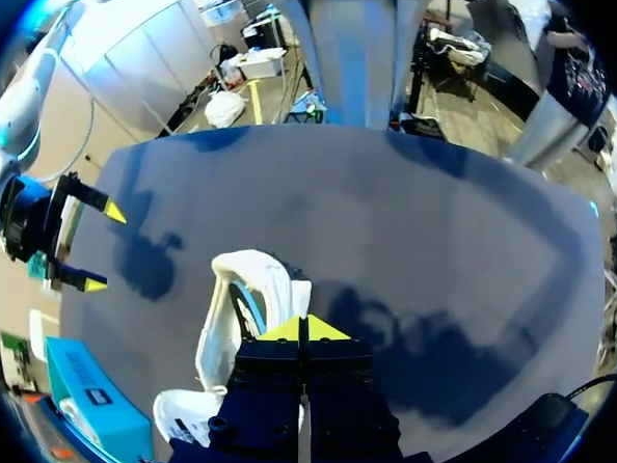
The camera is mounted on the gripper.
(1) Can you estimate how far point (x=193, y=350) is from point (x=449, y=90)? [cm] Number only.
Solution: 233.6
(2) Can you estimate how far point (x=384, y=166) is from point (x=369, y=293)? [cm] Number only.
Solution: 19.1
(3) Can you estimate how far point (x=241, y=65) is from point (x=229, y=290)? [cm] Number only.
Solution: 231.8
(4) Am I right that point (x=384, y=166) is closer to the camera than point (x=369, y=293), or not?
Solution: No
